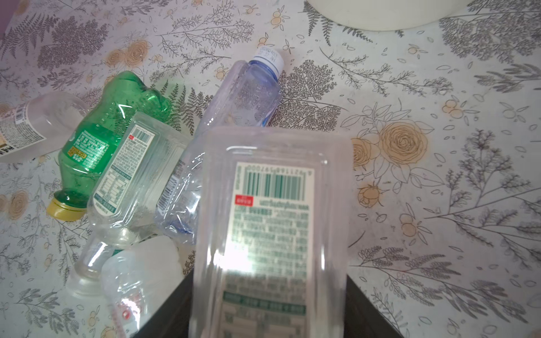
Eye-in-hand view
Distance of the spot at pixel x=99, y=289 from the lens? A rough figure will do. 172 millimetres
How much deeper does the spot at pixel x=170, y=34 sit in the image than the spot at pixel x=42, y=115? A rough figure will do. 62 millimetres
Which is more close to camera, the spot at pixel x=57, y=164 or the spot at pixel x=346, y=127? the spot at pixel x=346, y=127
